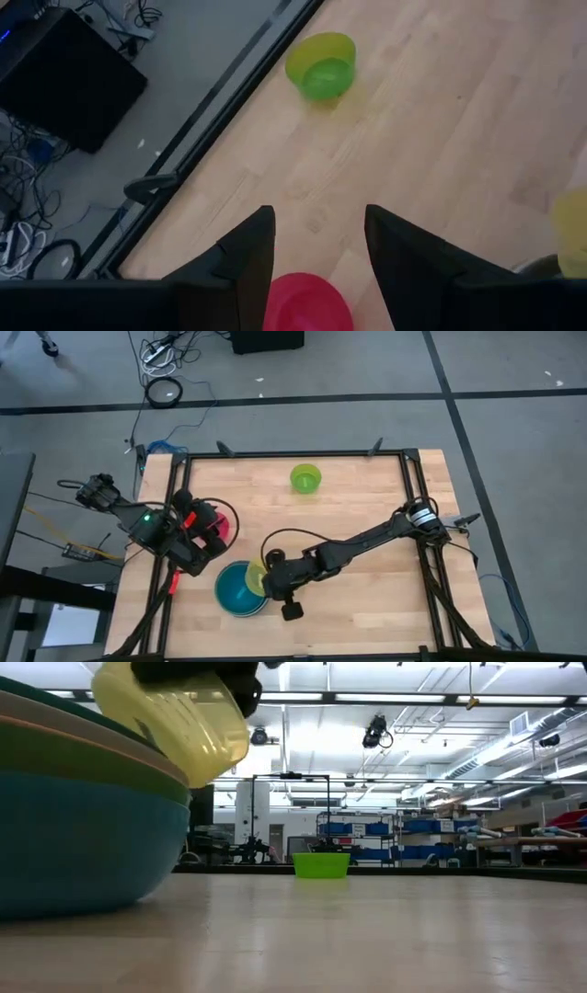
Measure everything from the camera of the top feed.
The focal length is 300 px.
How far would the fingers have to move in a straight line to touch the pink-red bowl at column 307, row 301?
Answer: 291 millimeters
